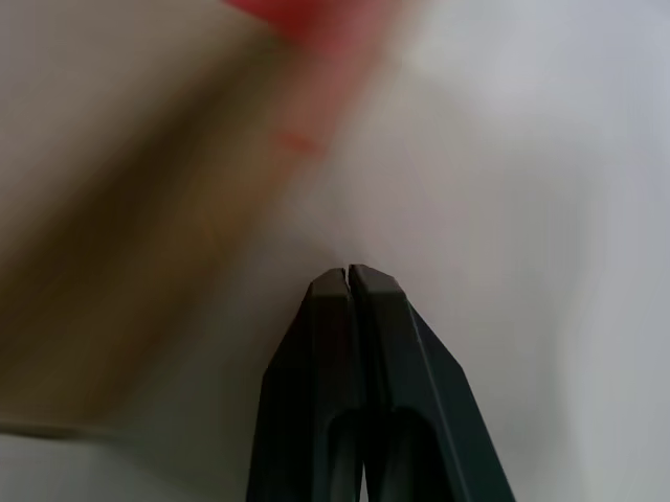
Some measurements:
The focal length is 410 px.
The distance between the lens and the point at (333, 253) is 0.105 metres.
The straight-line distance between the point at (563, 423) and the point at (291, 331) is 0.079 metres.
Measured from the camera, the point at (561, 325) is 0.116 metres away.
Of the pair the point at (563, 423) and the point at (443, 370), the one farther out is the point at (563, 423).
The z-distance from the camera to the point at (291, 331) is 0.071 metres.
